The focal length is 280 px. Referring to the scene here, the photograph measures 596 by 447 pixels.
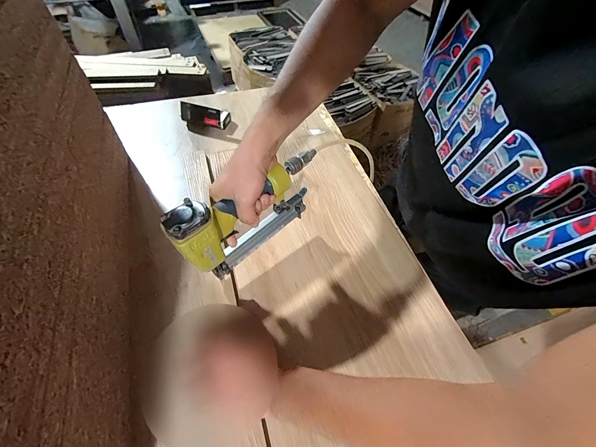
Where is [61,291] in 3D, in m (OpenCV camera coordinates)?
(-0.269, 0.077, 0.324)

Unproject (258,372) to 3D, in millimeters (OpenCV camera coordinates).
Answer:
(-59, 221, 422)

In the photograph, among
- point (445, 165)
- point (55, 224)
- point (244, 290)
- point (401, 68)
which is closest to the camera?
point (445, 165)

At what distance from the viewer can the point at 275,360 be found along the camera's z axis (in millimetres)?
434

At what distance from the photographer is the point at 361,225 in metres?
0.61

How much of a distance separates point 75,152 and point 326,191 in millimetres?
475

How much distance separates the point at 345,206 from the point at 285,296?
255 millimetres

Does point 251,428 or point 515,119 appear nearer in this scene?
point 515,119

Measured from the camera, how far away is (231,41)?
201.7cm

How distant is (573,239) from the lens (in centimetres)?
18.7

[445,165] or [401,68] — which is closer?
[445,165]

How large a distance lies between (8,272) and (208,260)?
0.20m

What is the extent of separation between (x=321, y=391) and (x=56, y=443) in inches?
9.99

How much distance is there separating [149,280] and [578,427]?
0.58m

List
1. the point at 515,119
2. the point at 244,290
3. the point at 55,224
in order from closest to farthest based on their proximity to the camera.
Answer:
the point at 515,119 < the point at 55,224 < the point at 244,290

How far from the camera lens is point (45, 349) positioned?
277 millimetres

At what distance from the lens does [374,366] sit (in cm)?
43.8

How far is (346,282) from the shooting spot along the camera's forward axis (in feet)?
1.74

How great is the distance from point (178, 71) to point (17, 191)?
4.683ft

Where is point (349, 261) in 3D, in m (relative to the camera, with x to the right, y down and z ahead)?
(0.101, 0.074, 0.557)

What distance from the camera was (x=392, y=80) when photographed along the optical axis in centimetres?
174.0

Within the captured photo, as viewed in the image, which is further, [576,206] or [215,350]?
[215,350]

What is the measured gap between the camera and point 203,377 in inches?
16.87
